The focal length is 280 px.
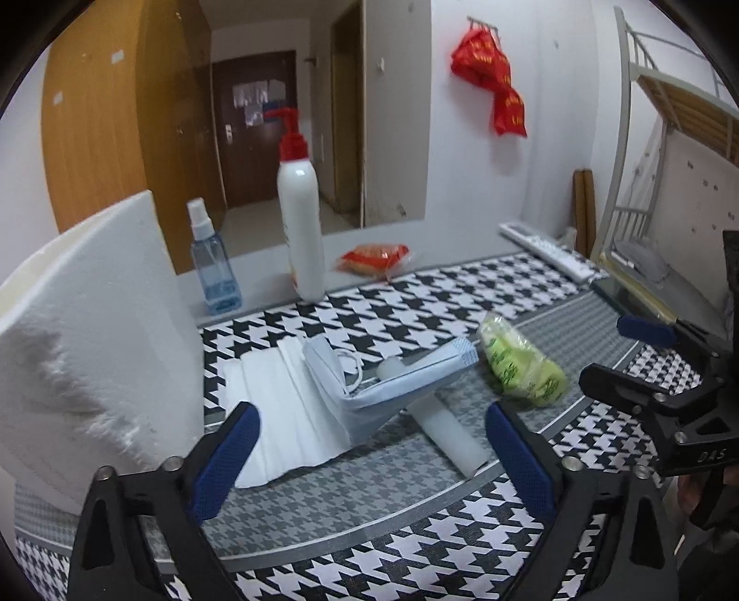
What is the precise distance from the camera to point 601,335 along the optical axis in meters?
0.254

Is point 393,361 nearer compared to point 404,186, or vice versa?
point 393,361

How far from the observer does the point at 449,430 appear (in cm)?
17.4

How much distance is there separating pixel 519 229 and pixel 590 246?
2.058 metres

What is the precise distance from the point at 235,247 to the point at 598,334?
8.235 feet

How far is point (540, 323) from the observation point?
27.3 cm

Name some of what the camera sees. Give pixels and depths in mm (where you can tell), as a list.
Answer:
- metal bunk bed (670,116)
- white pump bottle (303,217): 243 mm
- white foam block (93,333)
- blue spray bottle (213,264): 260 mm
- green tissue pack (522,365): 188 mm
- red packet (374,259): 332 mm

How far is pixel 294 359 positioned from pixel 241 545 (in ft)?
0.488

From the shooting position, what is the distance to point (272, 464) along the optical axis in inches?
6.12

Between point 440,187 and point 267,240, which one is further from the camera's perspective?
point 267,240

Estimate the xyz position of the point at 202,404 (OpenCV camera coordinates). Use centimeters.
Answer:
(-13.7, 6.7, 19.5)

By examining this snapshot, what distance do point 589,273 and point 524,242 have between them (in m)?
0.121

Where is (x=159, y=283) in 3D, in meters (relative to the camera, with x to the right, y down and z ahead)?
(-0.150, -0.027, 0.158)

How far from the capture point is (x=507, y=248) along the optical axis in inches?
16.40

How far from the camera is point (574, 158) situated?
142.7cm

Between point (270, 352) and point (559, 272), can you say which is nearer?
point (270, 352)

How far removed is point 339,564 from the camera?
11.6cm

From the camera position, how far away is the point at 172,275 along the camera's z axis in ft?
0.622
